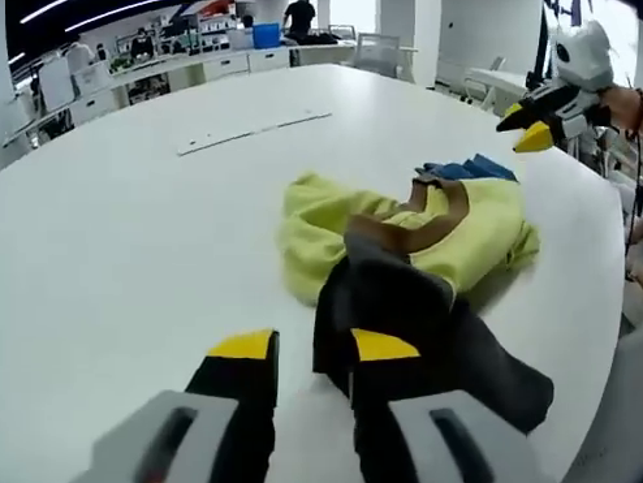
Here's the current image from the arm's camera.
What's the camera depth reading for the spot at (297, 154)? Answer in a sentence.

The distance from the camera to the spot at (297, 154) is 0.380 m.

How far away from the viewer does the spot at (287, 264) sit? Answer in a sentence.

The distance from the camera to the spot at (287, 264) is 0.217 m.

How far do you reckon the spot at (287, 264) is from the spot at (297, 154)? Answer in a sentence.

Measured point to point, the spot at (287, 264) and the spot at (297, 154) are 0.217 m apart.

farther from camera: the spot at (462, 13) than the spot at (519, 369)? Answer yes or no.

Yes

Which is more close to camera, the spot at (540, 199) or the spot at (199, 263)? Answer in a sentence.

Weighing the spot at (540, 199) against the spot at (199, 263) for camera distance, the nearer is the spot at (199, 263).

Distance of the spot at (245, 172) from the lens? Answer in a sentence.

The distance between the camera and the spot at (245, 172) comes out to 0.345 m.

